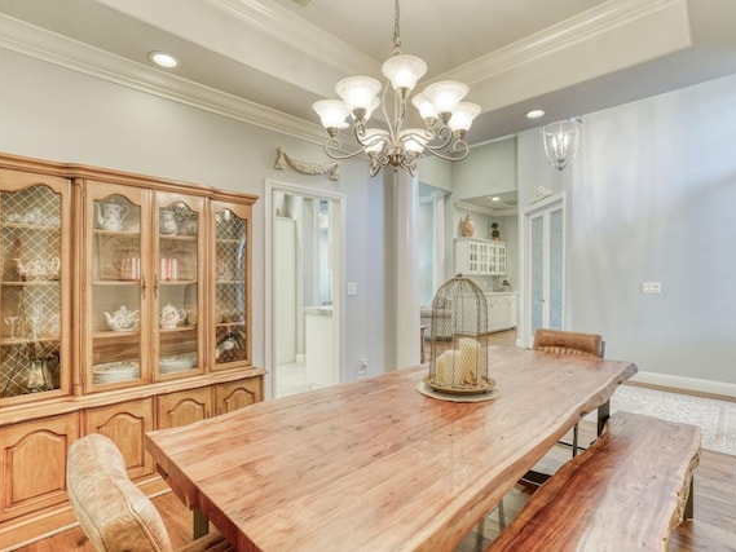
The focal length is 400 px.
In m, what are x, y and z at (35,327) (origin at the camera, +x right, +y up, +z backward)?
(-1.72, -0.27, -2.06)

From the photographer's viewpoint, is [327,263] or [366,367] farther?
[327,263]

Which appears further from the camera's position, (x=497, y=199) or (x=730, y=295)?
(x=497, y=199)

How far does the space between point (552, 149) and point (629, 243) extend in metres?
1.52

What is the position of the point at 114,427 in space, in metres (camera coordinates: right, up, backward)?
(-1.37, -0.82, -2.15)

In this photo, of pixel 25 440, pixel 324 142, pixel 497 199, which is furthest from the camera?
pixel 497 199

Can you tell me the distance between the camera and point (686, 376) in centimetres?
440

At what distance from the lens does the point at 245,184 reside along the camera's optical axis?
3.07m

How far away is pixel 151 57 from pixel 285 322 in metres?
3.94

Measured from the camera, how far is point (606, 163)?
16.5ft

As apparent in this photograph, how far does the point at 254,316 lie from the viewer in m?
3.11

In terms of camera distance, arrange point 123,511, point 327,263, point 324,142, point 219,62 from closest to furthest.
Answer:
point 123,511 → point 219,62 → point 324,142 → point 327,263

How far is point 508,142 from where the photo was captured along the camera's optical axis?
7.32 metres

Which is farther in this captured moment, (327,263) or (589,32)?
(327,263)

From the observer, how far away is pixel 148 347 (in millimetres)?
2338

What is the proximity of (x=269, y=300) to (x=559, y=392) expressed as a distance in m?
2.19

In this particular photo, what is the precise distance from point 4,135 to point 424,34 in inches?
101

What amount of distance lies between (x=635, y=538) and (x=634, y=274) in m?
4.39

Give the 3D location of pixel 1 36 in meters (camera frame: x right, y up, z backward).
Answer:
(-1.90, 1.24, -2.07)

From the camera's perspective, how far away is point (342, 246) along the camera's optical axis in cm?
367

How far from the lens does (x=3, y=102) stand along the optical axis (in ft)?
6.90

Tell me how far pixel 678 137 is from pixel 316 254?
15.5 ft

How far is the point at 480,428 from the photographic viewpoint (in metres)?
1.37
